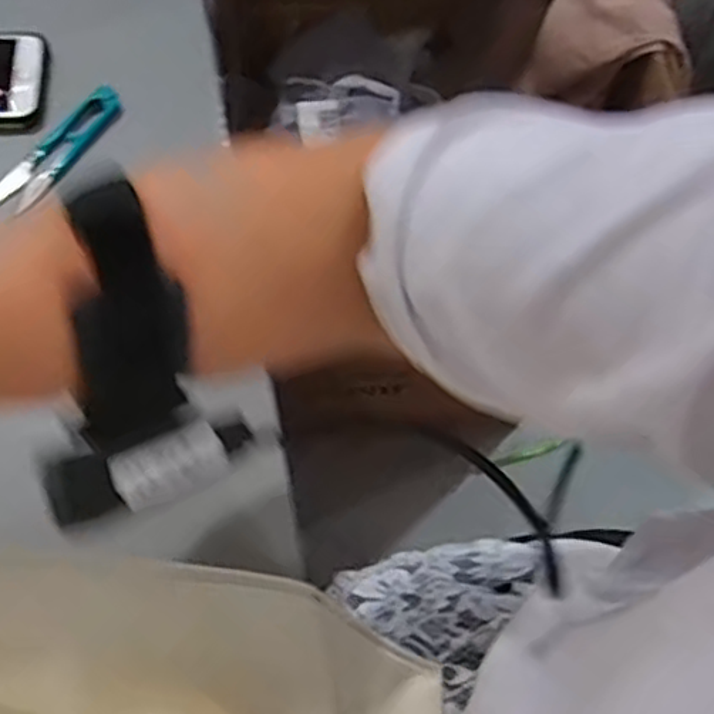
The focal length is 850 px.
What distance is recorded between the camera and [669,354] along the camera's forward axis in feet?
0.689

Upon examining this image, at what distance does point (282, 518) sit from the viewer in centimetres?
43.8

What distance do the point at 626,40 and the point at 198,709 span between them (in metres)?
0.616

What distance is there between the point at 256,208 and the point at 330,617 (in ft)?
0.750

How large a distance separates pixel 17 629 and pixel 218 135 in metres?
0.307

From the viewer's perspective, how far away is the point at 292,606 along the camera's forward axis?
40.7 cm

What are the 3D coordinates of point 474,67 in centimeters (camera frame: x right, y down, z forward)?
(12.9, -32.8, 97.5)

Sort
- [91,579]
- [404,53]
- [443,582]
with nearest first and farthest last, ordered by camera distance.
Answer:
1. [91,579]
2. [443,582]
3. [404,53]

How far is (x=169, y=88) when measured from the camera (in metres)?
0.525

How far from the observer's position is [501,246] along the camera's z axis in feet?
0.785

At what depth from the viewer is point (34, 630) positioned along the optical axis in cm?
33.1

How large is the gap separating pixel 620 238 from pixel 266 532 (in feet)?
0.879

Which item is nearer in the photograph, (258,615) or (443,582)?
(258,615)

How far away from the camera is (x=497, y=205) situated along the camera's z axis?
0.242 metres

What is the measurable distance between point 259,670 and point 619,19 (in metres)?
0.600

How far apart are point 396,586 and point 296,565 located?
0.380 feet

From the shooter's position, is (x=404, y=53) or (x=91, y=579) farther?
(x=404, y=53)

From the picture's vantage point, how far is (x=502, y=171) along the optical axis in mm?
245

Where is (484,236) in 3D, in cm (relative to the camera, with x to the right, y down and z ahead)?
(3.5, -3.4, 24.3)

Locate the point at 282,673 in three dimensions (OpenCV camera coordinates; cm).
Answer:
(-3.6, 14.5, 39.4)

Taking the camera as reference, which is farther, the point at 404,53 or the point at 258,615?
the point at 404,53

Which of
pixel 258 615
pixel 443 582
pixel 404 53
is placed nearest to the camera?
pixel 258 615

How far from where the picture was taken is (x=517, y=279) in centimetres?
23.7
